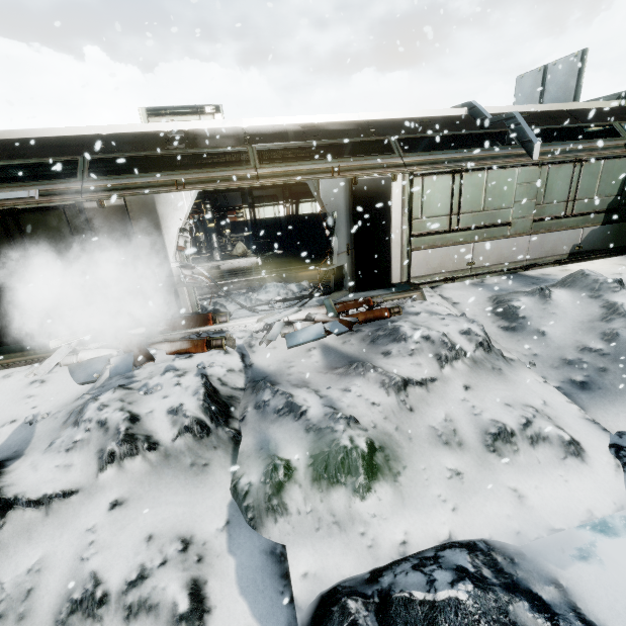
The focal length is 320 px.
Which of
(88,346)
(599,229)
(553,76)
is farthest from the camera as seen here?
(553,76)

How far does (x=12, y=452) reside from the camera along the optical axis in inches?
168

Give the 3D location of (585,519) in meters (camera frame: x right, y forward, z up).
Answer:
(3.14, 3.69, -2.38)

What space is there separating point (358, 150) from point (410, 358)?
394 inches

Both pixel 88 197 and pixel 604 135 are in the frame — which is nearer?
pixel 88 197

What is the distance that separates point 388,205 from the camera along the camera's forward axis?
794cm

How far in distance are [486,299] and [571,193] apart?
4.23 metres

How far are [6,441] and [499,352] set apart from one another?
790cm

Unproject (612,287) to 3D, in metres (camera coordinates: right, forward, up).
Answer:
(6.33, 6.81, 0.53)

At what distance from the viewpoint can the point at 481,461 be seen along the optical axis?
13.7 feet

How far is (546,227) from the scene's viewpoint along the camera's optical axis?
9.01m

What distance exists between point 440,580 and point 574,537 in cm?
203

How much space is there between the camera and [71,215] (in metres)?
6.39

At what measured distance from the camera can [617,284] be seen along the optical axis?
22.4 feet

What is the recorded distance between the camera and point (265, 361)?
242 inches

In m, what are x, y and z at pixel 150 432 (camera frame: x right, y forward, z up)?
(-2.06, 4.10, -1.52)

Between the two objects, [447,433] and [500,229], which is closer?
[447,433]

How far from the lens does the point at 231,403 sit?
198 inches

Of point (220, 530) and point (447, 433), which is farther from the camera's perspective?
point (447, 433)

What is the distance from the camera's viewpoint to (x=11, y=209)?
615 cm

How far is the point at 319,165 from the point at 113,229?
15.5 ft

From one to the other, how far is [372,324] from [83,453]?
16.9 feet

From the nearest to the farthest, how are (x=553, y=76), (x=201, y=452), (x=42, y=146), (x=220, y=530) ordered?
1. (x=220, y=530)
2. (x=201, y=452)
3. (x=42, y=146)
4. (x=553, y=76)
